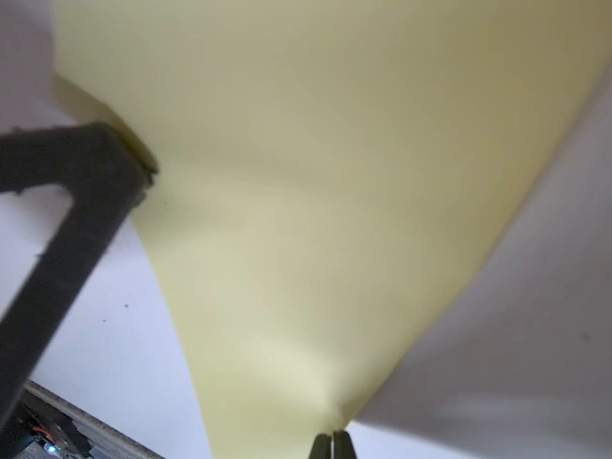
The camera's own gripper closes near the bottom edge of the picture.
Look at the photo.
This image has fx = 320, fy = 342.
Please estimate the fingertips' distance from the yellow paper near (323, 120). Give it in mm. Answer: 86 mm.
